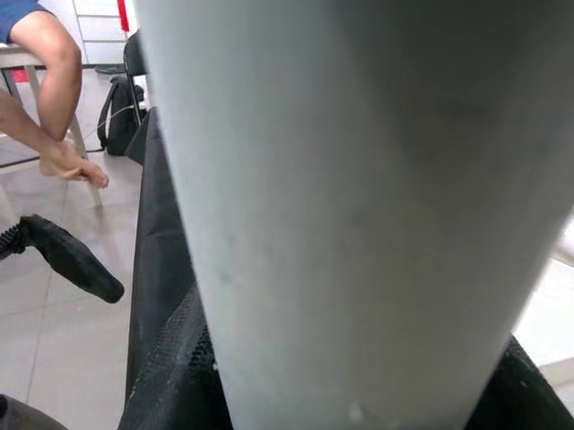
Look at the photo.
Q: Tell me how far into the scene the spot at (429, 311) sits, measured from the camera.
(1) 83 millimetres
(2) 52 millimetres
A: 2
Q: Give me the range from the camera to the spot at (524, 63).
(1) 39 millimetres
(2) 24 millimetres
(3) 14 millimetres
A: 1
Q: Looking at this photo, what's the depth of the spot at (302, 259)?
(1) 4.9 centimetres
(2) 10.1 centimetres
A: 1
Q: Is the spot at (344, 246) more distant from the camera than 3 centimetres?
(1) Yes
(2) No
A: 1
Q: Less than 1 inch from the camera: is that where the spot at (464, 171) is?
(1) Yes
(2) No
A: 2
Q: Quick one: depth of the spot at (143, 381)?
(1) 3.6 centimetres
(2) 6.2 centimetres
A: 2
